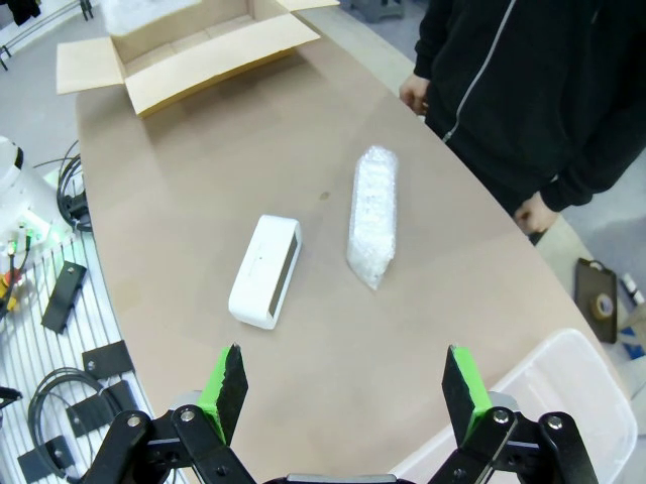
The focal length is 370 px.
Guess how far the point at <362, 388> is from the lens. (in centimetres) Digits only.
43.2
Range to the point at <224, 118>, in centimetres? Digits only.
62.8
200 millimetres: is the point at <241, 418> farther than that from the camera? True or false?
true
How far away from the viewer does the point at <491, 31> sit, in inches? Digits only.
18.4
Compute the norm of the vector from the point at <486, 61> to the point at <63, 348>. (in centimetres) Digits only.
93.0
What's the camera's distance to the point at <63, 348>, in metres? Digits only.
0.576
